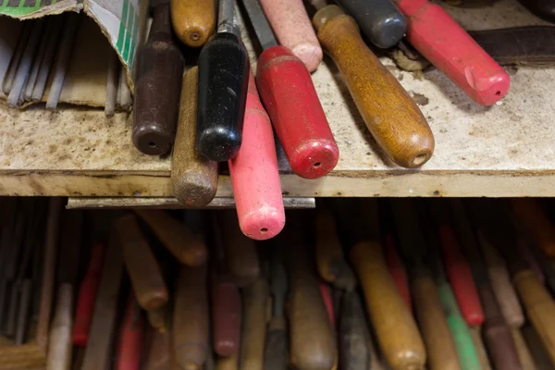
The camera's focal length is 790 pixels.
Could you figure out which of the spot at pixel x=413, y=43 and the spot at pixel x=246, y=203 is farther away? the spot at pixel x=413, y=43
Let me know the depth of the wooden tool handle near x=376, y=91. Roughly is fine. 0.51 m
How far does the black tool handle near x=222, y=96 lie from the point of view of this shot? Roughly is fine. 0.46 m
what depth is the spot at pixel x=366, y=99 at
Roughly is fine. 0.51 m
From the camera, how far is the spot at pixel x=311, y=154? Roughly is fine. 0.47 m
How far off is the black tool handle near x=222, y=96 from the wooden tool handle near x=376, y=91? Roughly is fine. 0.11 m
